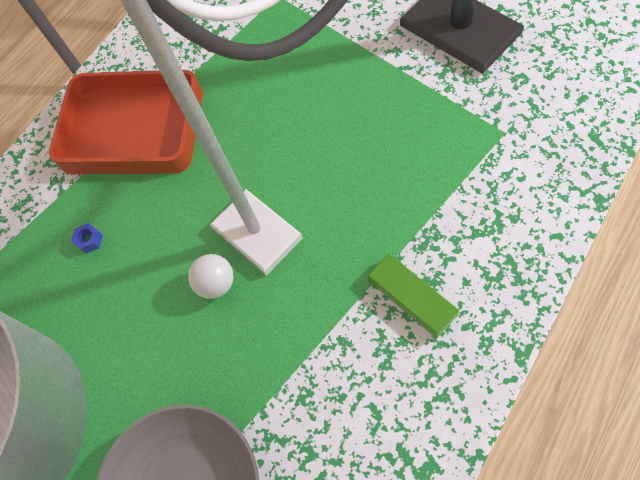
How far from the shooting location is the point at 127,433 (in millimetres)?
524

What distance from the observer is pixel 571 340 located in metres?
1.15

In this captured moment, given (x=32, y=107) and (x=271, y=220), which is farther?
(x=32, y=107)

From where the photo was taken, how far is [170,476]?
20.93 inches

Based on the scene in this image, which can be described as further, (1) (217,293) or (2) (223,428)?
(1) (217,293)

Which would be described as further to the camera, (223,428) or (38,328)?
(38,328)

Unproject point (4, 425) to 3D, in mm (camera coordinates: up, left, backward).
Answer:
(-174, 296, -569)

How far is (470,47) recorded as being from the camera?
66.5cm

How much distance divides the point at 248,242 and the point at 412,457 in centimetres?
25.1

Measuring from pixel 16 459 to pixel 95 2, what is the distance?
1513 millimetres

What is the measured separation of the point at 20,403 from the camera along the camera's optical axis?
46.3 centimetres

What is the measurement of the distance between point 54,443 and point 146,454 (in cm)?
7.7

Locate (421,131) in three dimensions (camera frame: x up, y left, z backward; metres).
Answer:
(0.116, -0.108, -0.647)

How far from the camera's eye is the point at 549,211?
0.59m

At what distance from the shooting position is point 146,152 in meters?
0.68

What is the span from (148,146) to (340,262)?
0.26 metres

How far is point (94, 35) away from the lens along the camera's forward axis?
1.62 m

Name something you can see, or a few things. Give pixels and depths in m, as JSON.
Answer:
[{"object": "tray", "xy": [123, 125], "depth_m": 0.696}, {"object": "block", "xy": [413, 295], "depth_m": 0.557}]
